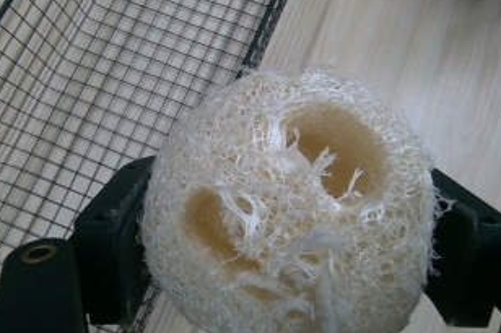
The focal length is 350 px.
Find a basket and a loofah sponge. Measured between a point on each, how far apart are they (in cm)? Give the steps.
Basket: pixel (113, 39), depth ≈ 28.5 cm
Loofah sponge: pixel (290, 207), depth ≈ 6.8 cm
Difference in the image plane ≈ 15.6 cm
Depth difference = 28.5 − 6.8 = 21.7 cm
Total distance = √(difference in the image plane² + depth difference²) = √(15.6² + 21.7²) = 26.7 cm
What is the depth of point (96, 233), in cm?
6.7
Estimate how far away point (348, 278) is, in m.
0.066
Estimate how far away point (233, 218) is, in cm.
6.9
